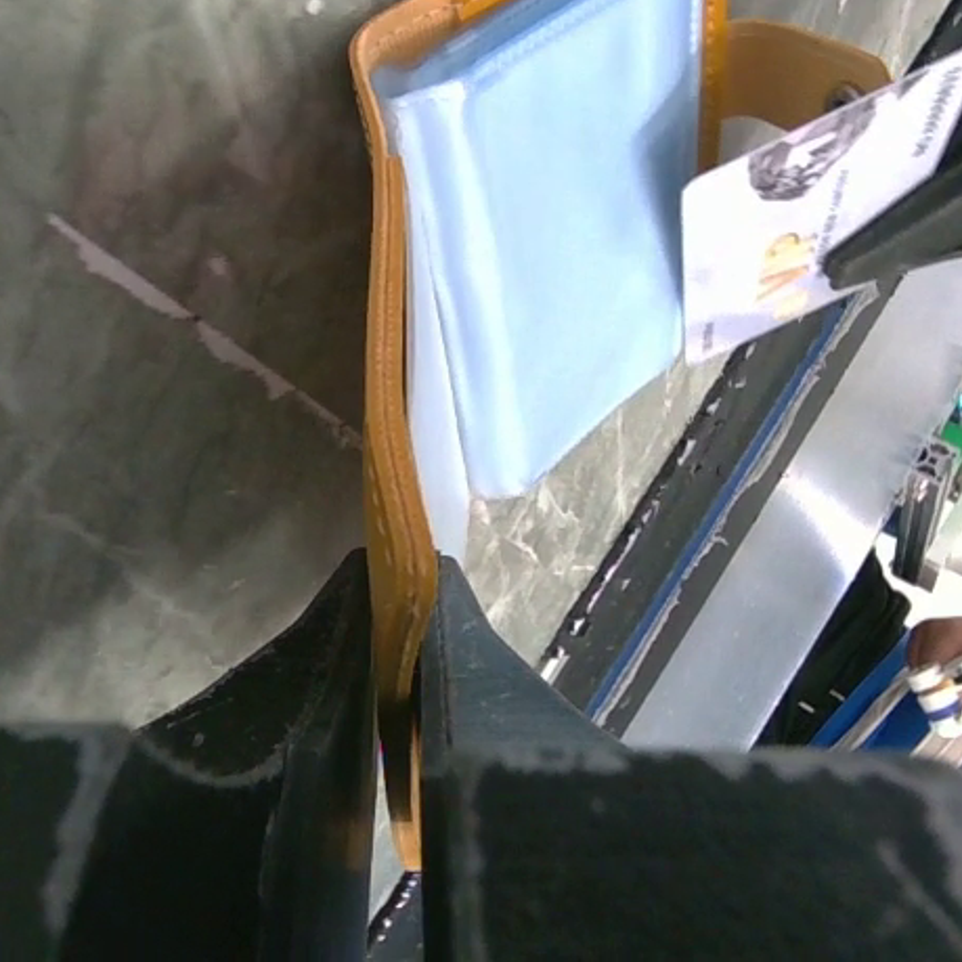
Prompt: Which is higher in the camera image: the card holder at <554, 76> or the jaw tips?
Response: the card holder at <554, 76>

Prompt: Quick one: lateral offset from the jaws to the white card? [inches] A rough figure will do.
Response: right by 3 inches

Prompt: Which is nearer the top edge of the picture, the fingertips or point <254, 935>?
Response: the fingertips

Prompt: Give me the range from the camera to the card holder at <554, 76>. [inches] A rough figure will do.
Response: approximately 5 inches

